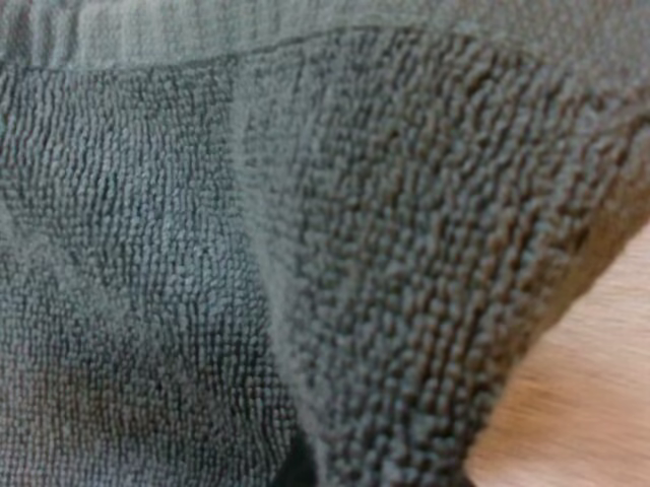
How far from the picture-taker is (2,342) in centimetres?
16.9

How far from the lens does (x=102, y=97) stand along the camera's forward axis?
0.17m

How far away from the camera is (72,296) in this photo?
0.546 ft

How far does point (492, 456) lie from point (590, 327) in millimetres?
51

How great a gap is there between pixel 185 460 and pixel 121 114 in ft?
0.31

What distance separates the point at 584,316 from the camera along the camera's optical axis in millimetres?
165

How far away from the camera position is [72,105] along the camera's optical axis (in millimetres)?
174

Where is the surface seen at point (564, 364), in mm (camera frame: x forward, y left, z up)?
(166, -62, -30)

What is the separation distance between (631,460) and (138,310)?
158 millimetres

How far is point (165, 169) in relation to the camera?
0.542ft

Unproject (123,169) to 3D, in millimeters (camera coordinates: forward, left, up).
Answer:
(167, 56, 22)

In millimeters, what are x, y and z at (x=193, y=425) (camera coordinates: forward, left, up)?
(158, 35, -44)

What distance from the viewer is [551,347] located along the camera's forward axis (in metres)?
0.16

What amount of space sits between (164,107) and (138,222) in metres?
0.03

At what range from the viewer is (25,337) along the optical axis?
16.8 centimetres

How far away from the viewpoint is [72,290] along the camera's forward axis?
0.546 feet

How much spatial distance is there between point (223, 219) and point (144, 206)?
0.02m
